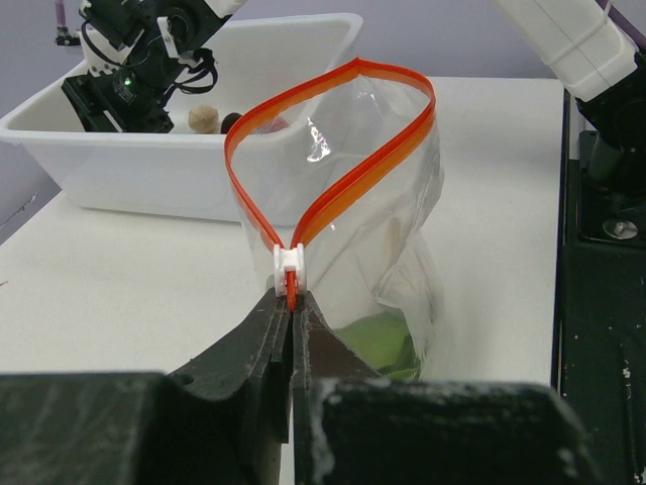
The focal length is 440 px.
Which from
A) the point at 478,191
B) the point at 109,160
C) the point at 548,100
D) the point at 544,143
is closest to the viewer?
the point at 109,160

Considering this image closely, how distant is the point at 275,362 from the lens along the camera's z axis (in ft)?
0.313

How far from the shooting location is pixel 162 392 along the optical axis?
3.7 centimetres

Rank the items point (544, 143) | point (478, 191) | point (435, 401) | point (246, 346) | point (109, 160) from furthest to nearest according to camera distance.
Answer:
1. point (544, 143)
2. point (478, 191)
3. point (109, 160)
4. point (246, 346)
5. point (435, 401)

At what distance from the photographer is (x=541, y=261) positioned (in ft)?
1.475

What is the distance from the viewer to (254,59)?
0.669 metres

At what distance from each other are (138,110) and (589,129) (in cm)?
56.3

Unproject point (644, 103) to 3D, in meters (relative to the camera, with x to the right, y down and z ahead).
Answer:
(0.298, -0.129, 0.414)

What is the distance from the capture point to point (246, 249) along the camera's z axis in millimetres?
520

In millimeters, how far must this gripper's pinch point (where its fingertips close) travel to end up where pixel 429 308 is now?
299

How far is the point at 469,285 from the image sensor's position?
1.444 ft

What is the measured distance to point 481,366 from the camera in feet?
1.246

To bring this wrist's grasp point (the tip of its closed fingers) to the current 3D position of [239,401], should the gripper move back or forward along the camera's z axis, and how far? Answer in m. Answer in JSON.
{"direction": "back", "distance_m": 0.090}

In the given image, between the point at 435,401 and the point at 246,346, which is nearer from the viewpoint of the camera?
the point at 435,401

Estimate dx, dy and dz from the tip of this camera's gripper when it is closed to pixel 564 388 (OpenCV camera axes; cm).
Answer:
(20.5, 10.0, 20.7)

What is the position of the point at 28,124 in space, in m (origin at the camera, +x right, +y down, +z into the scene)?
(-0.385, -0.154, 0.555)

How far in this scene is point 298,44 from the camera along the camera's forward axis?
2.081ft

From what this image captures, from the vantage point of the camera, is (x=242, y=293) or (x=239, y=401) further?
(x=242, y=293)

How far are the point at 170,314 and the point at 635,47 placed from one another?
0.518m

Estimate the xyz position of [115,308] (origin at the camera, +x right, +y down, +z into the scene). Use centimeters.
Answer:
(-23.3, 7.4, 48.1)

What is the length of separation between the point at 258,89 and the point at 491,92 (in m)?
0.364

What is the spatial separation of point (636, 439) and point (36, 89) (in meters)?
0.847

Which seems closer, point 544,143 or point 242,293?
point 242,293

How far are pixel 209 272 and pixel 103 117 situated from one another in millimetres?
231

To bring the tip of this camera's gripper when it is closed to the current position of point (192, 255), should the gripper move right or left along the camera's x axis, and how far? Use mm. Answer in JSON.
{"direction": "left", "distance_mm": 149}

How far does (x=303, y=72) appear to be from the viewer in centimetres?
65.8

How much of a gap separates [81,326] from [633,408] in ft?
1.709
